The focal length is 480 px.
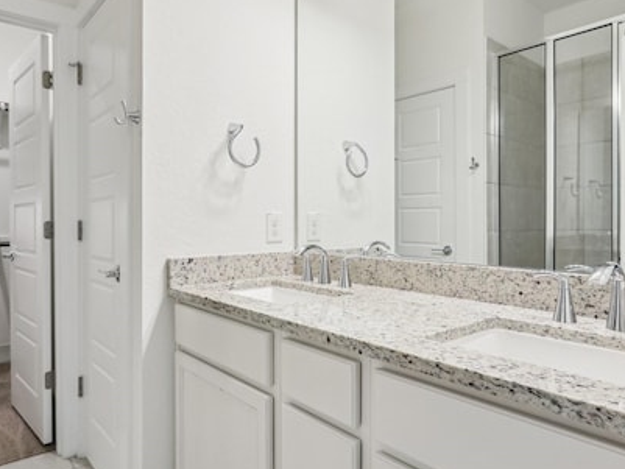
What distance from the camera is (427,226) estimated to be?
159 cm

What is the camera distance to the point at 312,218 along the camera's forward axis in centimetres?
197

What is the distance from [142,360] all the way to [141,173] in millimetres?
615

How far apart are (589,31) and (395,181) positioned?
2.40 ft

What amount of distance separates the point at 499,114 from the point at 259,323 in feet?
2.91

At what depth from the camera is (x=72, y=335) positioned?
6.99 ft

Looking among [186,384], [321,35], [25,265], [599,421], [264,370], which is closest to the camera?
[599,421]

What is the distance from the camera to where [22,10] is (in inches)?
77.1

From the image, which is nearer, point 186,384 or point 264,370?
point 264,370

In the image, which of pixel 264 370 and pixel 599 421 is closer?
pixel 599 421

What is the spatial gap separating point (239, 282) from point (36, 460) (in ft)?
4.36

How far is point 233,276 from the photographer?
1757mm

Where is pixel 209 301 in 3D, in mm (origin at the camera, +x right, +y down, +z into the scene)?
(-300, 194, 1391)

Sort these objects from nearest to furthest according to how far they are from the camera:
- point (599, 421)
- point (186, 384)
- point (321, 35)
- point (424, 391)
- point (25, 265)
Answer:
1. point (599, 421)
2. point (424, 391)
3. point (186, 384)
4. point (321, 35)
5. point (25, 265)

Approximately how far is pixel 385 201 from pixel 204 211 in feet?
2.16

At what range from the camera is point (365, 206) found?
1845 millimetres

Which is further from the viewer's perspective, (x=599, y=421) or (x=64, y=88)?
(x=64, y=88)

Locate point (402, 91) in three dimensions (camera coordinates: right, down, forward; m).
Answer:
(0.32, -0.51, 1.67)

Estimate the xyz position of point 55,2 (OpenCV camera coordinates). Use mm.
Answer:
(-1129, -1020, 2057)

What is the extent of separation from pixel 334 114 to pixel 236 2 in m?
0.56

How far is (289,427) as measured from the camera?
1140mm

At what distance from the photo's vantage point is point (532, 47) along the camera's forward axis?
4.17 ft

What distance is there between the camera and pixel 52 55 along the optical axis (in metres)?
2.10
